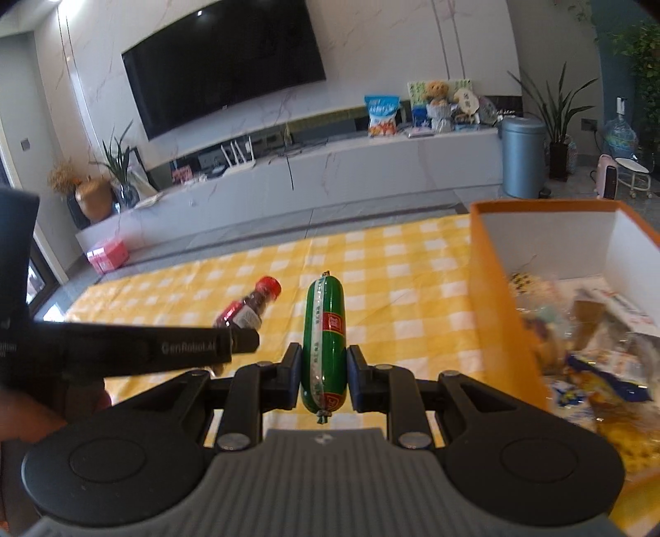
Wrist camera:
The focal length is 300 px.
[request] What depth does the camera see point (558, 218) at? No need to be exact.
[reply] approx. 0.27 metres
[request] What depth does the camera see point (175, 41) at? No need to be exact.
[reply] approx. 1.24 metres
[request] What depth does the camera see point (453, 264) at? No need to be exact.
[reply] approx. 0.39 metres
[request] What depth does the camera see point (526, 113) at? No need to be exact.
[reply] approx. 1.39 metres
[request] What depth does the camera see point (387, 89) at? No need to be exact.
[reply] approx. 1.46 metres
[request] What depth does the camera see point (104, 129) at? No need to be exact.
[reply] approx. 1.61 metres
